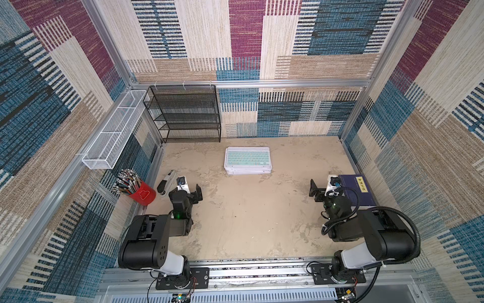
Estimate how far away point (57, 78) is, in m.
0.583
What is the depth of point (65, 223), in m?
0.611
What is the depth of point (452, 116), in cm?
60.0
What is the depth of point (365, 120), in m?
1.046
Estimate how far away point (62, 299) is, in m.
0.592
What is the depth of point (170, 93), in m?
1.013
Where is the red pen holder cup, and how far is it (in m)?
(145, 196), 0.898 m
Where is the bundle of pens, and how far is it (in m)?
(128, 181), 0.833 m
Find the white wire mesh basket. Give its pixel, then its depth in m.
(104, 151), 0.721 m
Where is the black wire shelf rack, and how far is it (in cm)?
(180, 113), 112.0 cm
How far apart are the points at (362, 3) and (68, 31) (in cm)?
104.2
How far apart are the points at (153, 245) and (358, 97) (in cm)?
116.8
